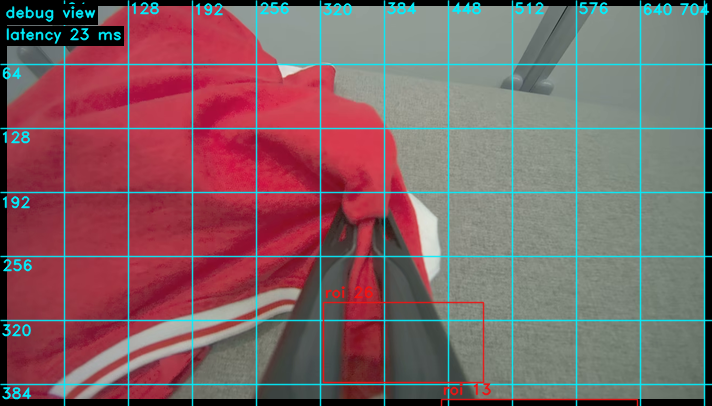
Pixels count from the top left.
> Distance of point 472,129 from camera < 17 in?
yes
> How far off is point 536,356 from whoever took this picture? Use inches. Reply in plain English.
I'd estimate 5.4 in.
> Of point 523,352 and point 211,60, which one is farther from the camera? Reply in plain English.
My answer is point 211,60.
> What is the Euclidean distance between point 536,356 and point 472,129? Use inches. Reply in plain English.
Estimated: 7.3 in.
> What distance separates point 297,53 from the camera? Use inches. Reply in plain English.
Depth: 22.5 in.
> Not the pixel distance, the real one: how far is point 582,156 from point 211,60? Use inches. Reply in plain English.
~12.1 in
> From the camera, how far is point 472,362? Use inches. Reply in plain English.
About 5.3 in.
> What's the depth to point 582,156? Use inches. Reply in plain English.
Looks like 9.2 in.
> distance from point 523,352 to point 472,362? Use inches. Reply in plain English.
Estimated: 1.2 in.
